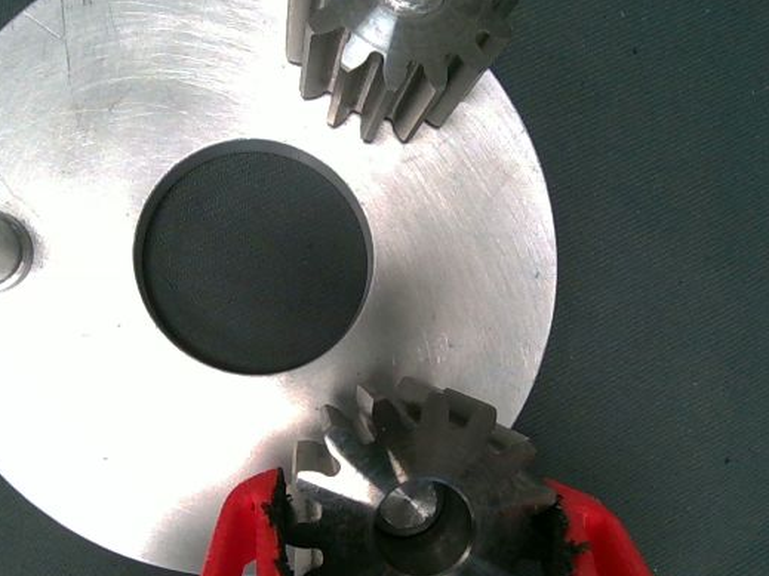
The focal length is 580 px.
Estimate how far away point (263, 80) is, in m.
0.121
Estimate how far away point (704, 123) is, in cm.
14.5
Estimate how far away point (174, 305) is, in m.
0.125
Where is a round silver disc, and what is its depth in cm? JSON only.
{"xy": [123, 436], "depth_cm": 11.8}
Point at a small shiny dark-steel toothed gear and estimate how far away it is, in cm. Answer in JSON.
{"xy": [415, 499], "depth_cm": 9.0}
